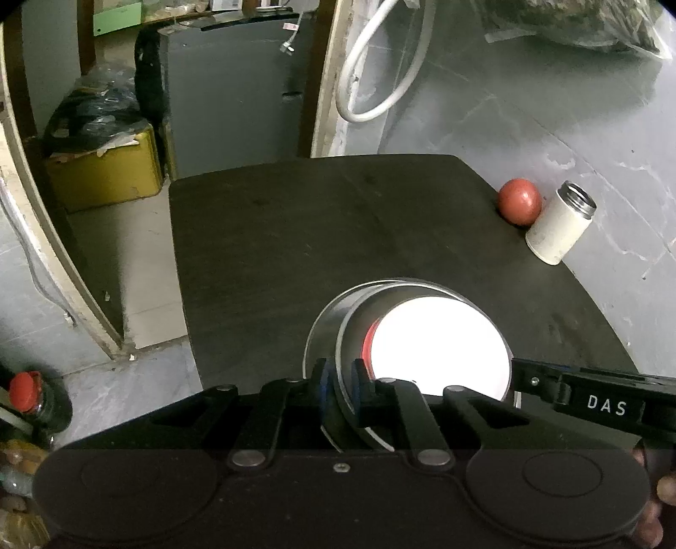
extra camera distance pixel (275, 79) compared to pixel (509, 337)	20.0 inches
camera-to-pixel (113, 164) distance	42.0 inches
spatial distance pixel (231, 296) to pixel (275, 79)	33.5 inches
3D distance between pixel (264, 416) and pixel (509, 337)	10.9 inches
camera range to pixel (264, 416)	3.1 inches
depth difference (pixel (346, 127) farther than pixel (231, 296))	16.0 inches
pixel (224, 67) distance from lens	26.8 inches
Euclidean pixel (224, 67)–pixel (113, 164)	31.5 inches
